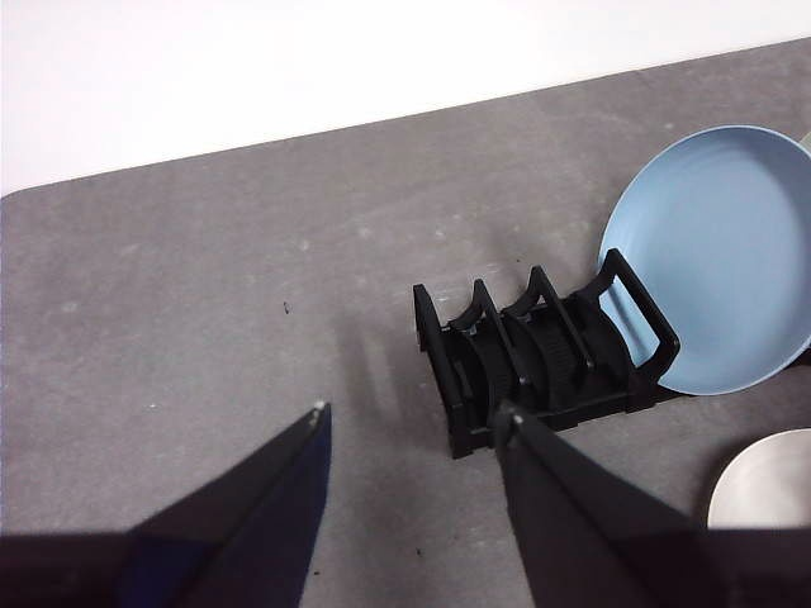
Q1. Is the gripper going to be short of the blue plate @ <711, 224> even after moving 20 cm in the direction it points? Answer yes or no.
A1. Yes

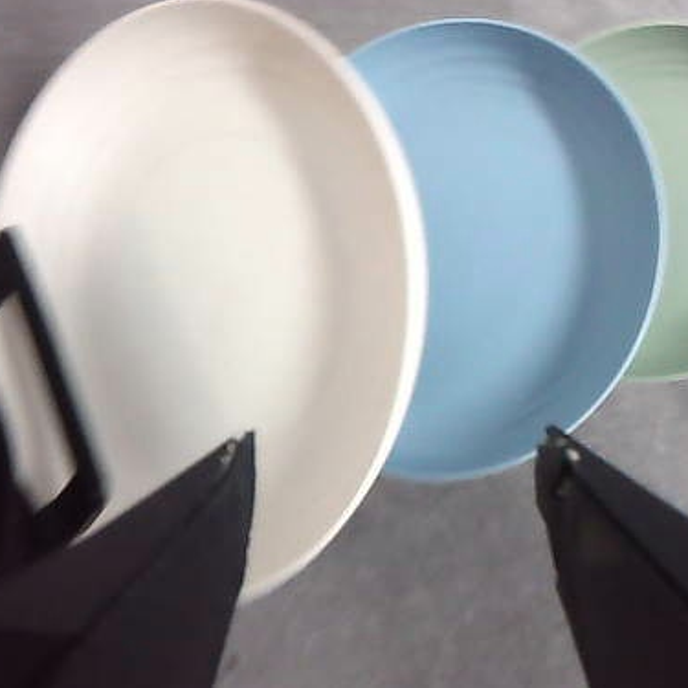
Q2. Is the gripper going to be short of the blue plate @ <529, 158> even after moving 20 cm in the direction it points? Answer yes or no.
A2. Yes

